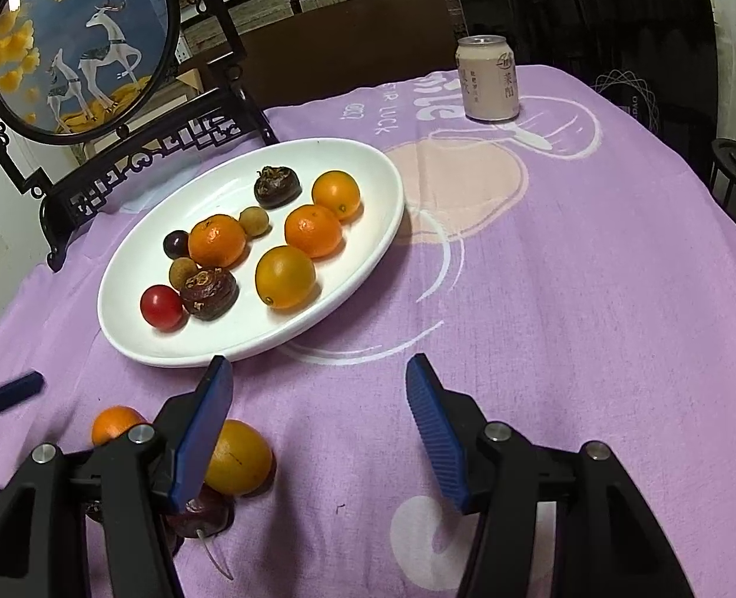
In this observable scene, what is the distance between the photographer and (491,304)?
0.19 m

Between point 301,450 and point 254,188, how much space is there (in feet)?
0.77

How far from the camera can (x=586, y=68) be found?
63.46 inches

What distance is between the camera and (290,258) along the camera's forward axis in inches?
7.94

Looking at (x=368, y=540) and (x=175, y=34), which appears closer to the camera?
(x=368, y=540)

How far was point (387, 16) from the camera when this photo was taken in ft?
2.64

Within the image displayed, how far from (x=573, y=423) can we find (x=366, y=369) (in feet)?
0.35

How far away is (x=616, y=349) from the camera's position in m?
0.15

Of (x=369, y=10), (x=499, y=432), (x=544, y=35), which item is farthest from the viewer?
(x=544, y=35)

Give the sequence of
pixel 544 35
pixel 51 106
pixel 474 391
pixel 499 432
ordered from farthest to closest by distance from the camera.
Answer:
pixel 544 35, pixel 51 106, pixel 474 391, pixel 499 432

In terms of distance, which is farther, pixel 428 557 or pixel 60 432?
pixel 60 432

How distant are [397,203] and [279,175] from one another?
0.13 m

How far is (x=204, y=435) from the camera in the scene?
0.278 ft

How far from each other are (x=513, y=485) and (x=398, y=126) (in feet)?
1.29

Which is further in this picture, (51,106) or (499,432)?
(51,106)

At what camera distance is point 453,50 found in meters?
0.85

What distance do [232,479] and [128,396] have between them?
0.416 ft

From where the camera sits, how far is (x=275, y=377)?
0.645 ft

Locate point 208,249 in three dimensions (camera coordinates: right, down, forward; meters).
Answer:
(-0.115, -0.035, 0.244)

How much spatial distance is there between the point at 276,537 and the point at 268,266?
0.14m

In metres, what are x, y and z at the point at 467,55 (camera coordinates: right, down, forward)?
(0.110, -0.242, 0.298)

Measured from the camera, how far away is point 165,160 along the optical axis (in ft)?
1.44

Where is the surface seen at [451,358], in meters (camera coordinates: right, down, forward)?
(0.042, 0.030, 0.179)
